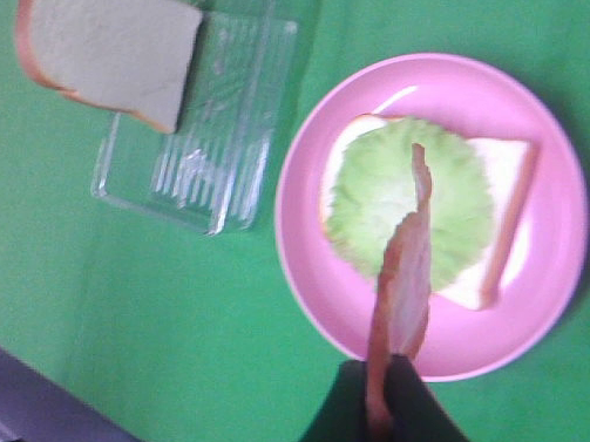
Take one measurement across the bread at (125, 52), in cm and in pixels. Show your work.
Actual size ≈ 12.9 cm
Opposite edges: (15, 27), (188, 67)
Size in pixels = sqrt((188 - 15)^2 + (67 - 27)^2) = 178 px
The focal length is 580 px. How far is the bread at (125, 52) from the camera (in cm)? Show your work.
Depth = focal length * actual size / size in pixels = 580 * 12.9 / 178 = 42.0 cm
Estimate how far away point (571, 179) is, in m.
0.331
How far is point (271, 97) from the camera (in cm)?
45.7
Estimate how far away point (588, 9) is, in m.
0.358
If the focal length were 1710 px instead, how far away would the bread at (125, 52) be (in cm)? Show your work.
Depth = focal length * actual size / size in pixels = 1710 * 12.9 / 178 = 123.9 cm
